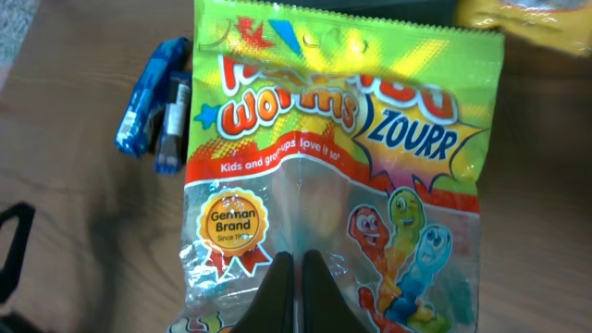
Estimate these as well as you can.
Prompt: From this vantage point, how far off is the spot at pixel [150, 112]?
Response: 15.8 inches

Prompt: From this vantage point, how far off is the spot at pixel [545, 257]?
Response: 8.7 inches

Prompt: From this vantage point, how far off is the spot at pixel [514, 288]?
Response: 8.8 inches

